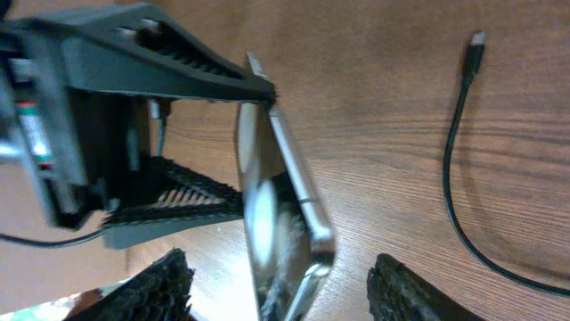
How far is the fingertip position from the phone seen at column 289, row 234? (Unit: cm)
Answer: The gap between the jaw tips and the phone seen at column 289, row 234 is about 1.3 cm.
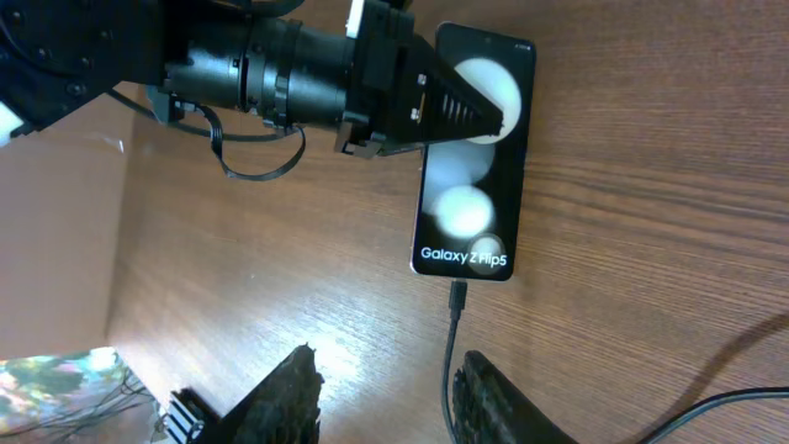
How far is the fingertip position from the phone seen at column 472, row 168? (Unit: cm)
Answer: The gap between the jaw tips and the phone seen at column 472, row 168 is about 19.3 cm.
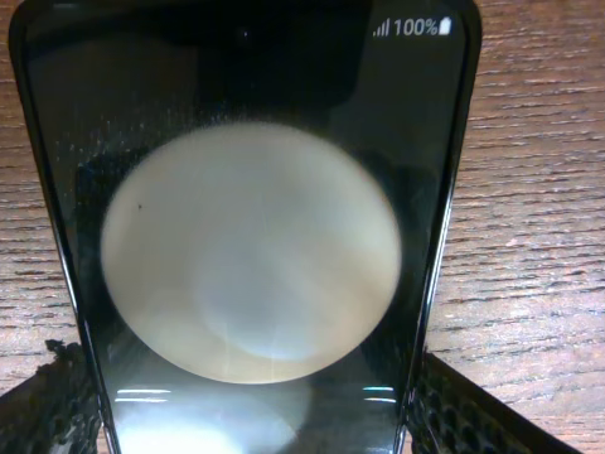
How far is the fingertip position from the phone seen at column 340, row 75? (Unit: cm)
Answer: The gap between the jaw tips and the phone seen at column 340, row 75 is about 6.7 cm.
